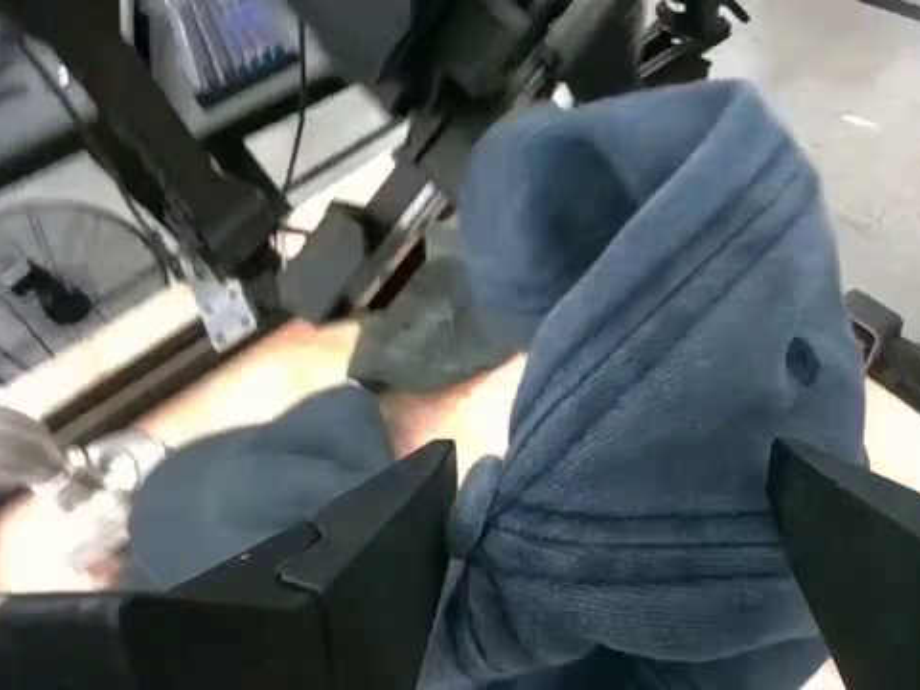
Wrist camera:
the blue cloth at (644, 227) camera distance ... 103 millimeters
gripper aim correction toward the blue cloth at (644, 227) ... Right by 5 millimeters, up by 40 millimeters
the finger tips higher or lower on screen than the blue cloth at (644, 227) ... Lower
